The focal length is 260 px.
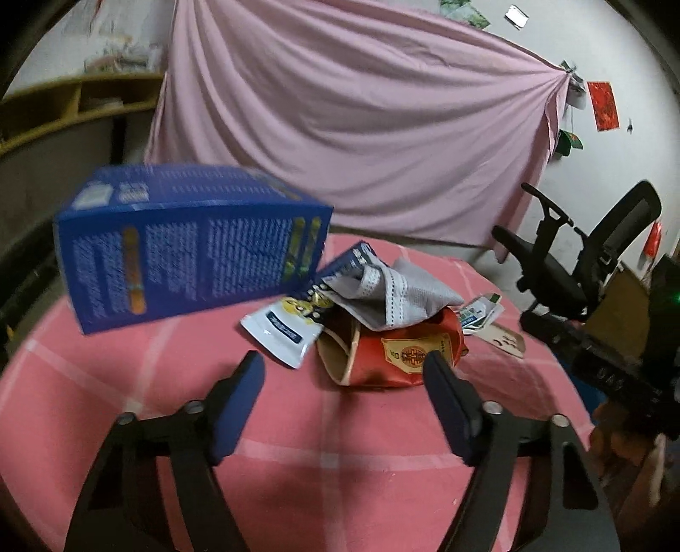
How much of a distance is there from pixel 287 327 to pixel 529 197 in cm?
129.5

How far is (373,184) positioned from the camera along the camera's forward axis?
101.0 centimetres

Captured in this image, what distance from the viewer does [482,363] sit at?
21.1 cm

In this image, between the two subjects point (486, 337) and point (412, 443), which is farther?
point (486, 337)

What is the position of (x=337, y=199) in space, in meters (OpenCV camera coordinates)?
(-0.015, -0.359, 1.034)

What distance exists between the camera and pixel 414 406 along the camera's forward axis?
0.153 metres

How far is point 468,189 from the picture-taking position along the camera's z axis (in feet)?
3.382

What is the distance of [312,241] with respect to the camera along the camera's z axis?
0.621 ft

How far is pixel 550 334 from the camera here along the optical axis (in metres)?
0.145

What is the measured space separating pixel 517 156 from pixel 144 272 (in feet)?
4.532

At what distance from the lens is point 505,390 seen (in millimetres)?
184

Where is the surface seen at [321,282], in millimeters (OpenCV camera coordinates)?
(-15, -3, 202)

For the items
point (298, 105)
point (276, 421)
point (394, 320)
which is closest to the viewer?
point (276, 421)

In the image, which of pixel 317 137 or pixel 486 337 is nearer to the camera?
pixel 486 337

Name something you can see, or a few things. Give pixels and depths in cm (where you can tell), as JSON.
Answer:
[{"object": "pink checked tablecloth", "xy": [128, 404]}, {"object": "crushed red packet", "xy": [395, 353], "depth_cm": 15.6}, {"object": "grey-white sock", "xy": [395, 293], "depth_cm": 14.7}, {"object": "large blue box", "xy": [191, 251], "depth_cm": 12.7}, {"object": "white sachet", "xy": [281, 336], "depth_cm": 15.7}, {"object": "black office chair", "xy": [595, 263]}]

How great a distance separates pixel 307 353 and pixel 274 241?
7.6cm

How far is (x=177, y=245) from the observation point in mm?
120

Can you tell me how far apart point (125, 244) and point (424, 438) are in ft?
0.660
